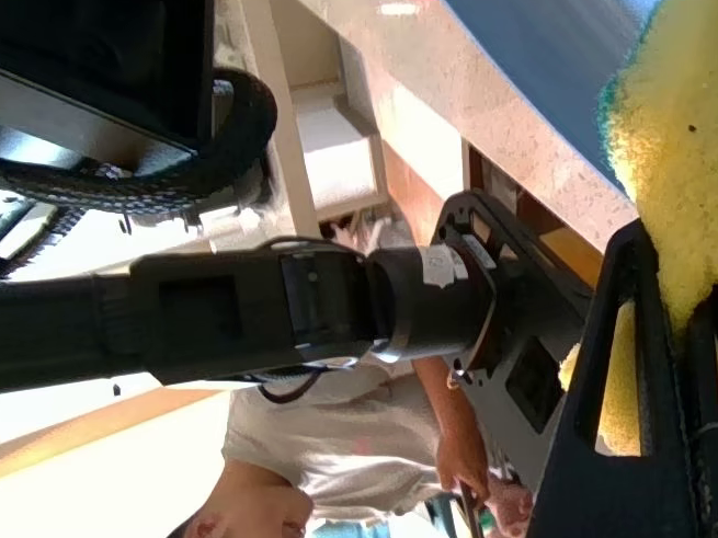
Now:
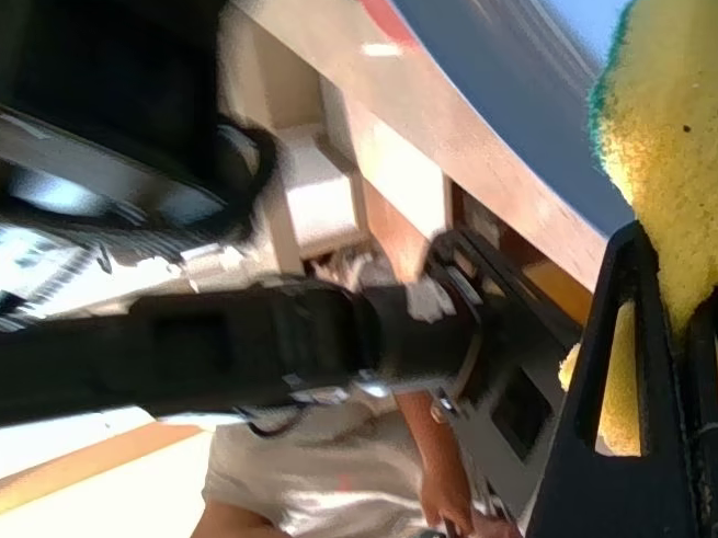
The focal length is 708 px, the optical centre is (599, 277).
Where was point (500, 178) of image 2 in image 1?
[520, 141]
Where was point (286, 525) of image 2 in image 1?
[304, 485]
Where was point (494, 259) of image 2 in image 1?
[511, 224]
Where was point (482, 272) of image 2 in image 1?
[498, 238]
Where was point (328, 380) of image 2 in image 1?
[340, 348]
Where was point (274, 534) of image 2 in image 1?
[292, 493]
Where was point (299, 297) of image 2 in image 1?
[308, 260]
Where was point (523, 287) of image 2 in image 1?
[540, 254]
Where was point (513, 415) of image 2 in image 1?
[529, 382]
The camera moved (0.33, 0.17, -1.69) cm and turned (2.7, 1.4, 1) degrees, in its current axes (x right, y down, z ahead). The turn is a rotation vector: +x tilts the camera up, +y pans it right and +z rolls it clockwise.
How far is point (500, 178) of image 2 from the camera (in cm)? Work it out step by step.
Match in image 1: (520, 141)
Lens distortion: small
Corrected for the turn = (520, 141) rotated by (-2.7, -1.4, -1) degrees = (501, 176)
Parallax in y = 176 - 178 = -2 px, too small to triangulate
Estimated depth ≈ 47.4 cm
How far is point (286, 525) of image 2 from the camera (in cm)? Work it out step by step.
Match in image 1: (304, 485)
Lens distortion: small
Corrected for the turn = (304, 485) rotated by (-2.7, -1.4, -1) degrees = (283, 530)
Parallax in y = 530 - 525 = 5 px, too small to triangulate
Estimated depth ≈ 119.7 cm
